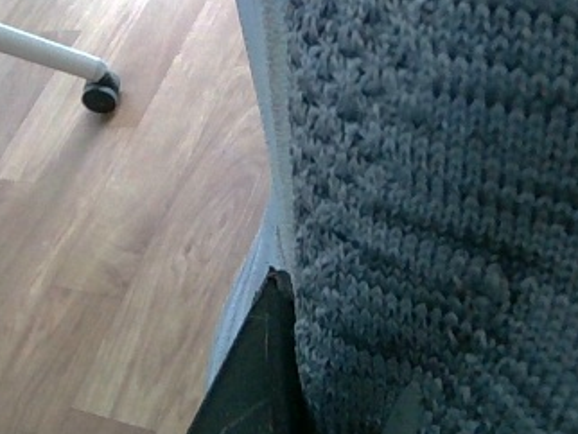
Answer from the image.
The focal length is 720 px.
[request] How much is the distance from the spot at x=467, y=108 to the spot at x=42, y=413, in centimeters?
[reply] 78.3 centimetres
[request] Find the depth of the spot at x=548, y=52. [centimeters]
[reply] 5.9 centimetres
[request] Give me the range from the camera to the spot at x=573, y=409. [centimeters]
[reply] 6.4 centimetres
